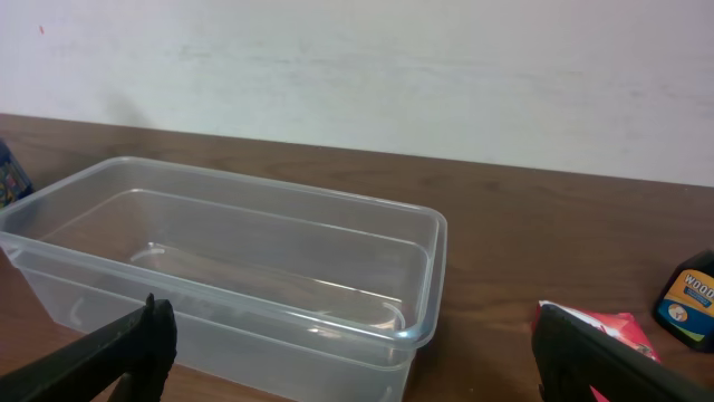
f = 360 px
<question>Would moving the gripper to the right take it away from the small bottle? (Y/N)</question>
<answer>N</answer>
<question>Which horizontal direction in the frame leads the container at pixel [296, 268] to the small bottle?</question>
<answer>right</answer>
